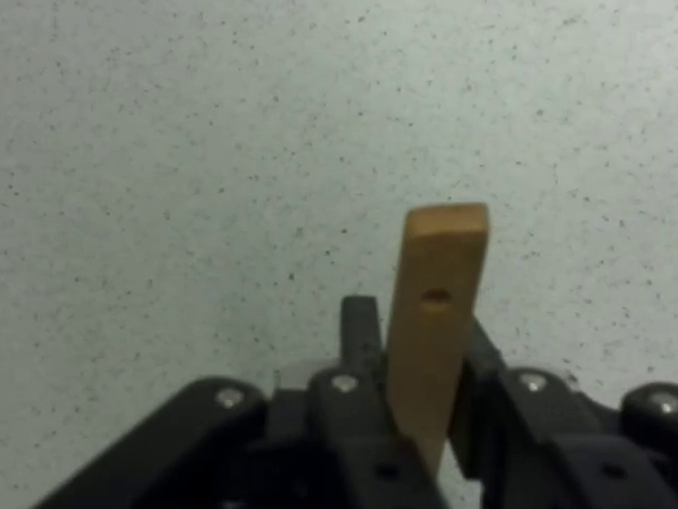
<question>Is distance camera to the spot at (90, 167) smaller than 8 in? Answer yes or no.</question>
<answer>no</answer>
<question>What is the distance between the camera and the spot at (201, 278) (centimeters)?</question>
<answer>32.2 cm</answer>
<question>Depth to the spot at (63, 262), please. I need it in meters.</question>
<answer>0.331 m</answer>
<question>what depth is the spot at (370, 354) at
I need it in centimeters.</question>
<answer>14.1 cm</answer>
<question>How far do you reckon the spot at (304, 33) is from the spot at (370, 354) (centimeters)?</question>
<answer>19.4 cm</answer>
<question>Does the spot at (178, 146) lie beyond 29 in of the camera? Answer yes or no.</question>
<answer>no</answer>
